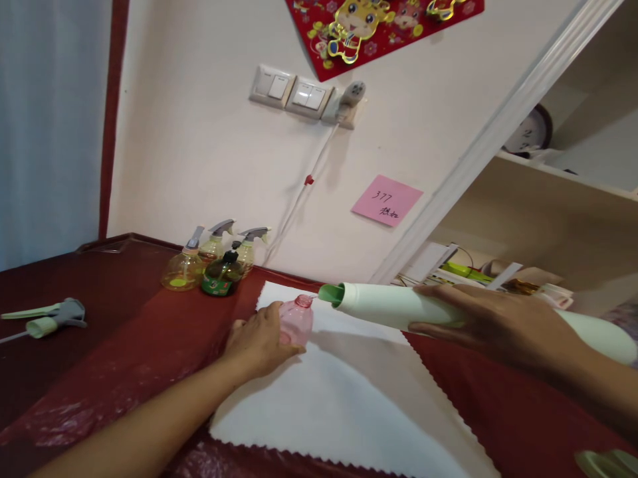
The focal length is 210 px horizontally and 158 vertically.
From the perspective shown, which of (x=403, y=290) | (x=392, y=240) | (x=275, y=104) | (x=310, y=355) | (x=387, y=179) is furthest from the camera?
(x=392, y=240)

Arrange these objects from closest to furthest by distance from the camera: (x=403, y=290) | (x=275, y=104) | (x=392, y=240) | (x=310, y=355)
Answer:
(x=403, y=290) → (x=310, y=355) → (x=275, y=104) → (x=392, y=240)

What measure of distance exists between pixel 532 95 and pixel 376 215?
440 mm

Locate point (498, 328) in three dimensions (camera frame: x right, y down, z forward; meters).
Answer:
(0.156, 0.105, 0.218)

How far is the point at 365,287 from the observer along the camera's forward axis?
0.328 m

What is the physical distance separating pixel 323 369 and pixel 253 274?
0.322m

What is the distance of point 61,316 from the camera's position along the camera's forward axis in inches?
10.10

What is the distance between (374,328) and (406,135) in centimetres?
61.9

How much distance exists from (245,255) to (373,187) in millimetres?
409

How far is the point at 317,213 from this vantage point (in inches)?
22.97

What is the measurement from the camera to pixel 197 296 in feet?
1.389

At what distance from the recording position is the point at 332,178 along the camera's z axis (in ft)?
1.814

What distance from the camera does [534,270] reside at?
3.770 feet

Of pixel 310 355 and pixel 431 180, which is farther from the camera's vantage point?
pixel 431 180

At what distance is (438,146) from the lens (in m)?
0.562

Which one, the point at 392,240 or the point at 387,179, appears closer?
the point at 387,179

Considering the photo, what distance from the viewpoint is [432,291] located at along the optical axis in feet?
0.845

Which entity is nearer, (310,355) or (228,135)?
(310,355)

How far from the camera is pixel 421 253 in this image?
74.6cm

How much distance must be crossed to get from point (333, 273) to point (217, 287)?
0.352 meters

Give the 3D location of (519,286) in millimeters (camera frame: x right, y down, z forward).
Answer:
(893, 290, 1135)

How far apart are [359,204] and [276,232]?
24.9 centimetres

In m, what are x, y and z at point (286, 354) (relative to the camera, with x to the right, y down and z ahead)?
(-0.049, 0.219, 0.297)
